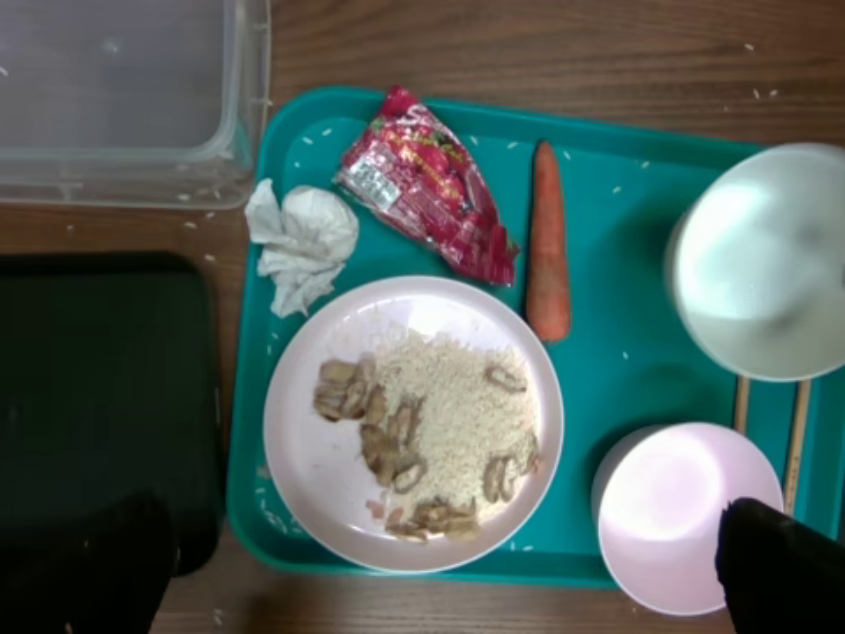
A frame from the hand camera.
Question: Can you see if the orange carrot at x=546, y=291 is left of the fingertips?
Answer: No.

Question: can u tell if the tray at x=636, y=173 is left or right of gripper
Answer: right

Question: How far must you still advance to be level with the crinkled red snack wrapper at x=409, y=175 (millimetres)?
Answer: 285

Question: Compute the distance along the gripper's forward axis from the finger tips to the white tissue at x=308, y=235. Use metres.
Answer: 0.249

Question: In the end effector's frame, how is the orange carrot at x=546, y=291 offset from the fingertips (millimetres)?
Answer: 61 to the right, 69 down, 257 forward

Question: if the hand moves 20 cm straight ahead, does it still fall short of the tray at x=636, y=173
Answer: Yes.

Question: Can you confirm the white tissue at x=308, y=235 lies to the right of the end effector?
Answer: No.

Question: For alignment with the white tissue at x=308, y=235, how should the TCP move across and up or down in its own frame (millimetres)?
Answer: 81 to the left, 30 down

